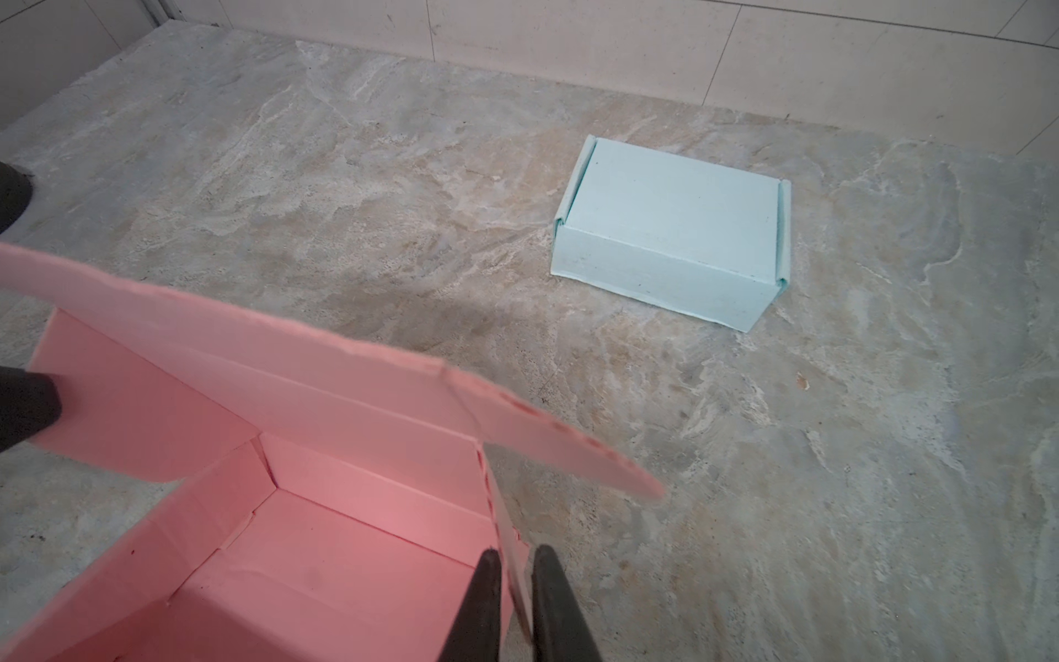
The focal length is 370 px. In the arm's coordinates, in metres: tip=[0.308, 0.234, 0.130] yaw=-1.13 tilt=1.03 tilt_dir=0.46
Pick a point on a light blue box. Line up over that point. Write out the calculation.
Light blue box: at (670, 228)
Where the gripper would land: (512, 588)
Error right in the picture ≈ 0.114 m
Error up in the picture ≈ 0.199 m
Picture right, in the arm's axes = (cos(yaw), sin(yaw)) = (cos(-1.13), sin(-1.13)) = (0.427, -0.904)
Picture up, in the arm's axes = (-sin(yaw), cos(yaw)) = (0.904, 0.427)
Move = error right × picture right + error up × picture up = 0.114 × (0.427, -0.904) + 0.199 × (0.904, 0.427) = (0.229, -0.018) m
Target = tip + move = (0.308, 0.234) + (0.229, -0.018) = (0.537, 0.216) m
Distance to move = √(0.229² + (-0.018)²) = 0.230 m
Lined up before the move (within 0.02 m)? 0.230 ≥ 0.02, so no
